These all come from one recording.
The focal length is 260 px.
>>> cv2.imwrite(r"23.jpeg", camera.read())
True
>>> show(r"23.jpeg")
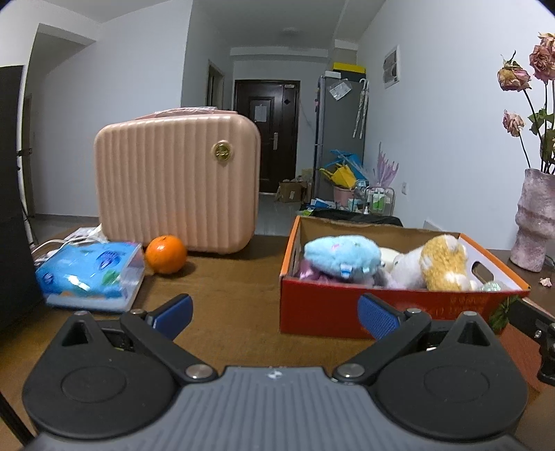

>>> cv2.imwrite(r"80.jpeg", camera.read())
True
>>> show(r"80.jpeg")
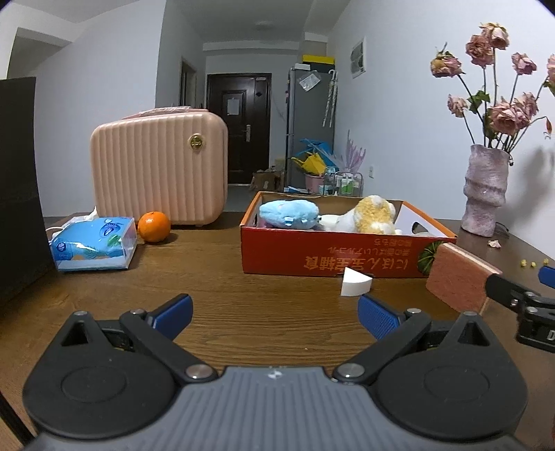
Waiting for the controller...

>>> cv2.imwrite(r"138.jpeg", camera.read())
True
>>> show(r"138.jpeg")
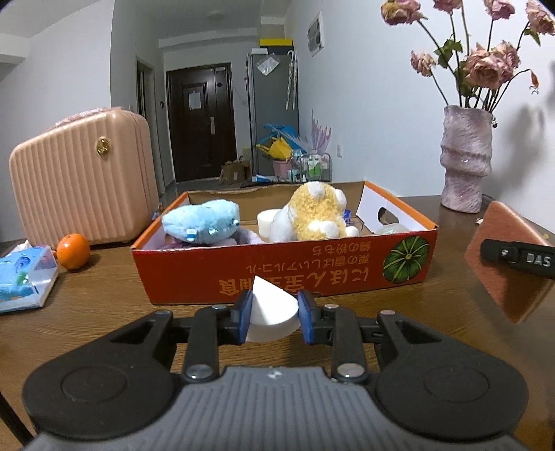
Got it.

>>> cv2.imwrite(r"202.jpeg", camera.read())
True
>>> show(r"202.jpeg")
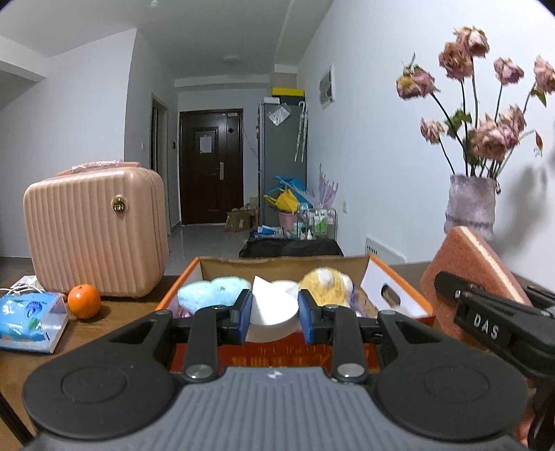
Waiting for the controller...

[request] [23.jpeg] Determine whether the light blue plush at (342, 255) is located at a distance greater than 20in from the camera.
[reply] no
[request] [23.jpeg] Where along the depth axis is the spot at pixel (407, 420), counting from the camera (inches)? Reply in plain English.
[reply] Close to 1.5in.
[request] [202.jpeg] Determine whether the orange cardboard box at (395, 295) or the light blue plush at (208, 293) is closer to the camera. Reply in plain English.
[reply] I'd say the light blue plush.
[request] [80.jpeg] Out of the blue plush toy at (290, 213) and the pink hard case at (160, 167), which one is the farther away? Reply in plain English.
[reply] That would be the pink hard case.
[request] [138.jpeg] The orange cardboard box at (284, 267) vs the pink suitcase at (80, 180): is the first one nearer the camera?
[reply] yes
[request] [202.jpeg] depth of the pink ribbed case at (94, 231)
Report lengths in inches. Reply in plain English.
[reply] About 14.6in from the camera.
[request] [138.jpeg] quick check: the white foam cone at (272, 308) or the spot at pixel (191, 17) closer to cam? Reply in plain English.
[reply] The white foam cone at (272, 308).
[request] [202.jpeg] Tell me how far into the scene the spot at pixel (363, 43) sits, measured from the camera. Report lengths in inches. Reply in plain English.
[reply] Maybe 50.4in.
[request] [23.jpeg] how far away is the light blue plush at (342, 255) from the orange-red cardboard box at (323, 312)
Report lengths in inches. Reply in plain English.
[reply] Around 2.4in.
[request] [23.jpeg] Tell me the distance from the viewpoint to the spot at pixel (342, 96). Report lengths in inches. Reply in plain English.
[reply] It's roughly 102.3in from the lens.
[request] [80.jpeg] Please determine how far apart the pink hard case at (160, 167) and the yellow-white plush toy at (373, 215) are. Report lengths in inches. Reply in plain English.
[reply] Close to 15.7in.
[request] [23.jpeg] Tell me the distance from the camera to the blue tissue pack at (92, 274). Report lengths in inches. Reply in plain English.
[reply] Approximately 9.9in.
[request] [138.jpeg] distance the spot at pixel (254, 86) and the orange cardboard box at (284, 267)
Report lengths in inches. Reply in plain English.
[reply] My estimate is 113.2in.
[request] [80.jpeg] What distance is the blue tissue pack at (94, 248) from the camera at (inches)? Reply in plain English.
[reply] About 12.5in.
